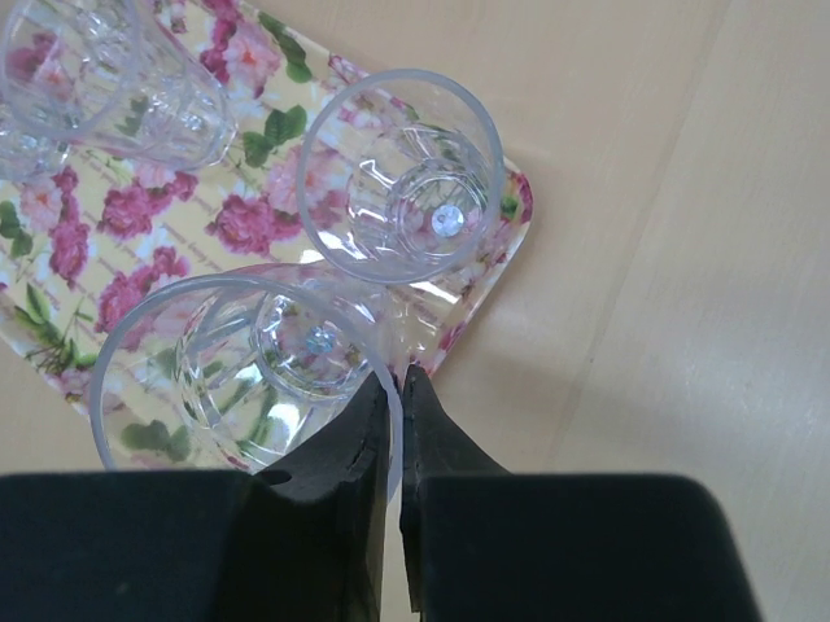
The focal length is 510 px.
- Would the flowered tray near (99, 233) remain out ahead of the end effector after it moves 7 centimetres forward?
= Yes.
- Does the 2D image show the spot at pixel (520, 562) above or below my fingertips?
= Below.
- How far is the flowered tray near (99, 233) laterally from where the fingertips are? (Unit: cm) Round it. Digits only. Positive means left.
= 16
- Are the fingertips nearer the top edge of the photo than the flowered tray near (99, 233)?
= No.
